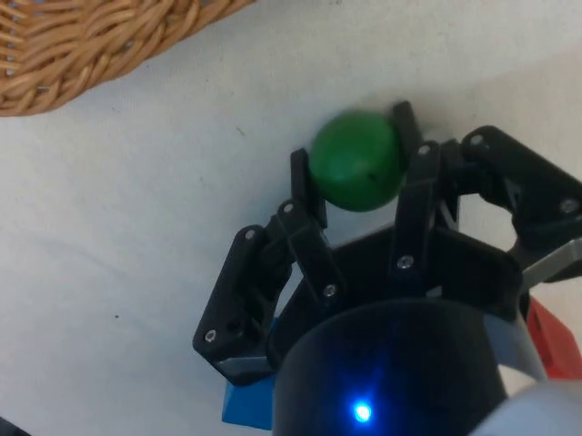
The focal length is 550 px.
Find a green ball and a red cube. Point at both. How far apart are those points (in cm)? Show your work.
Green ball: pixel (357, 160), depth ≈ 22.4 cm
Red cube: pixel (556, 341), depth ≈ 31.7 cm
Difference across the image ≈ 15.4 cm
Depth difference = 31.7 - 22.4 = 9.3 cm
Straight-line distance = √(difference across the image² + depth difference²) = √(15.4² + 9.3²) = 18.0 cm
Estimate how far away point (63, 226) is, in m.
0.308
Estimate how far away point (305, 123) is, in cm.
25.6
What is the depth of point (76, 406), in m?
0.439
